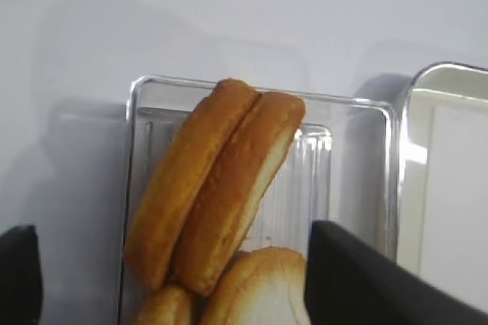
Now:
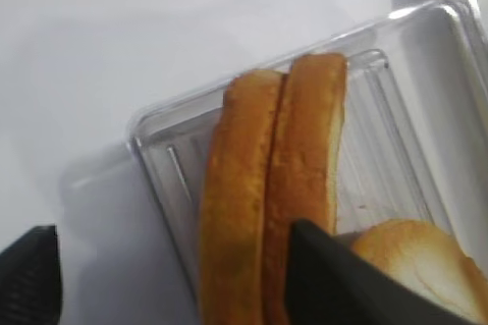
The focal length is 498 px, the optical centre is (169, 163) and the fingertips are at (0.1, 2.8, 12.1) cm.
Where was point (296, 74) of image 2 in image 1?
[269, 96]
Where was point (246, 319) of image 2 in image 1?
[163, 239]
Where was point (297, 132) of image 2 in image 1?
[255, 129]
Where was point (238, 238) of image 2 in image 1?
[188, 173]
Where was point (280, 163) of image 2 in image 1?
[236, 141]
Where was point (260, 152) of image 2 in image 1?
[228, 124]
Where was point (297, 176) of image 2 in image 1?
[244, 155]
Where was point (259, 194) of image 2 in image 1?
[215, 150]
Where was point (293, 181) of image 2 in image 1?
[240, 157]
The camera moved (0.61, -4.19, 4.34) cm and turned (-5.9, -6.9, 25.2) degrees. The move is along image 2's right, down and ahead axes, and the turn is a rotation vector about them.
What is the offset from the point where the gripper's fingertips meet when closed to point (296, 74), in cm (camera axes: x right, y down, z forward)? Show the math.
Same point in image 1: (269, 96)
Lens distortion: small
Corrected for the turn = (269, 96) rotated by (5.9, 6.9, -25.2) degrees = (282, -10)
Disparity in y = -10 - 74 = -84 px
Pixels from centre = -10 - 163 = -173 px
Depth = (focal length * move down - pixels from centre * move ahead) / disparity = (498 * (-4.19) - (-173) * 4.34) / (-84) = (-2086.62 - (-750.82)) / (-84) = -1335.8 / (-84) = 15.9 cm
Right of the camera = (x - centre x) * depth / focal length = (296 - 169) * 15.9 / 498 = 4.1 cm
Down from the camera = (y - centre y) * depth / focal length = (74 - 163) * 15.9 / 498 = -2.8 cm
Offset = (right, down, depth) - fingertips = (4.1, -2.8, 15.9) - (0.1, 2.8, 12.1) = (4.0, -5.6, 3.8) cm
Between the fingers? no
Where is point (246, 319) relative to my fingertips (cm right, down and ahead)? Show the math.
Same point in image 1: (163, 239)
Lens distortion: small
Corrected for the turn = (163, 239) rotated by (5.9, 6.9, -25.2) degrees = (243, 172)
Disparity in y = 172 - 319 = -147 px
Pixels from centre = 172 - 163 = 9 px
Depth = (focal length * move down - pixels from centre * move ahead) / disparity = (498 * (-4.19) - 9 * 4.34) / (-147) = (-2086.62 - 39.06) / (-147) = -2125.68 / (-147) = 14.5 cm
Right of the camera = (x - centre x) * depth / focal length = (246 - 169) * 14.5 / 498 = 2.2 cm
Down from the camera = (y - centre y) * depth / focal length = (319 - 163) * 14.5 / 498 = 4.5 cm
Offset = (right, down, depth) - fingertips = (2.2, 4.5, 14.5) - (0.1, 2.8, 12.1) = (2.1, 1.7, 2.4) cm
Between the fingers? no
